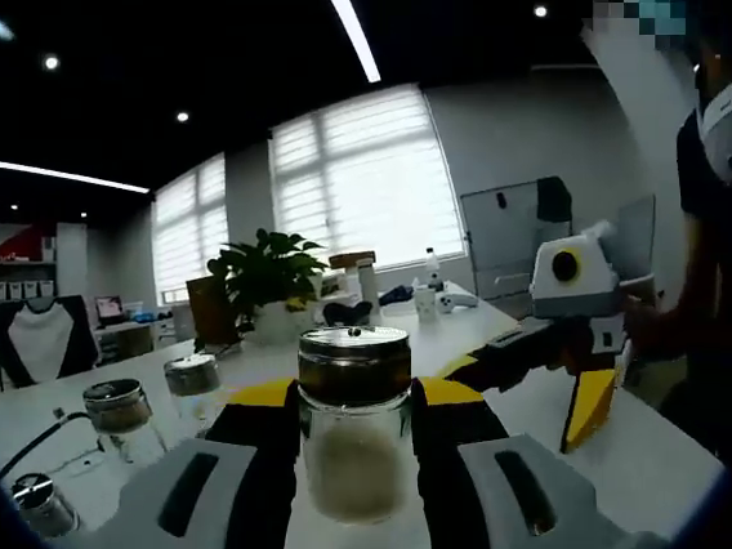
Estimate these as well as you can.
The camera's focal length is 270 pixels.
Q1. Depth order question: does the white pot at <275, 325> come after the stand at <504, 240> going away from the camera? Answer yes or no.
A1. No.

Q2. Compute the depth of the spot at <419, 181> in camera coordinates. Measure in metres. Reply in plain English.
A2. The camera is separated from the spot at <419, 181> by 2.27 meters.

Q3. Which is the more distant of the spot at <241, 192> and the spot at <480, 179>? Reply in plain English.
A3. Between the spot at <241, 192> and the spot at <480, 179>, the more distant from the lens is the spot at <241, 192>.

